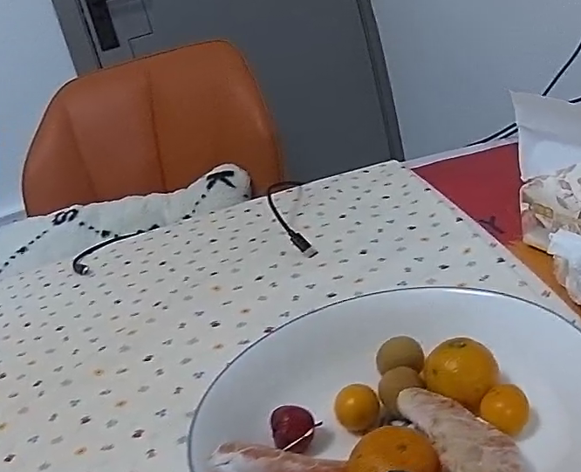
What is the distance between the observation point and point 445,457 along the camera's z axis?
25.0cm

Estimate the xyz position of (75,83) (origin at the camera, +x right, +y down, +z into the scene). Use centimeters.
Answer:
(-38.3, -28.8, 112.9)

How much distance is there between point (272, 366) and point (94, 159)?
84.3 cm

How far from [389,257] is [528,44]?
854 millimetres

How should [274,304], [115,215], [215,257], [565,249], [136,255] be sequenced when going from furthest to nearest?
[115,215]
[136,255]
[215,257]
[274,304]
[565,249]

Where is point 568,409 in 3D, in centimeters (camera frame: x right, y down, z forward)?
(13.6, 7.7, 28.5)

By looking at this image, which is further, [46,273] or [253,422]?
[46,273]

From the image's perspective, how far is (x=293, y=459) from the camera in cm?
27.0

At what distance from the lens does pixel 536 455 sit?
0.911ft

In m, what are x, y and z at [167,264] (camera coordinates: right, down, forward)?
(-0.115, 0.026, 0.602)

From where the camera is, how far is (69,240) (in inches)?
39.24

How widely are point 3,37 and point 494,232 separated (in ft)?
5.194

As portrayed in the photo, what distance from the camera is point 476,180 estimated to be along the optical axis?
64.0cm

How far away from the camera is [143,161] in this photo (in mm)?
1106

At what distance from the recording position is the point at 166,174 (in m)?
1.110

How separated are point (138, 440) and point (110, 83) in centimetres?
87.6

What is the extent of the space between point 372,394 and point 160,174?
0.855 meters

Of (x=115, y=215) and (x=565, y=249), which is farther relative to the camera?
(x=115, y=215)

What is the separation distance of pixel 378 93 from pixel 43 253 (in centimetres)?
127.9

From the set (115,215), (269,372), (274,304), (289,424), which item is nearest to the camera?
(289,424)

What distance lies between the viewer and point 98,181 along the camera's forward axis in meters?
1.110

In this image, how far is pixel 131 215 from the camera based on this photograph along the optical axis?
1020mm

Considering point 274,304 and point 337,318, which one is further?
point 274,304
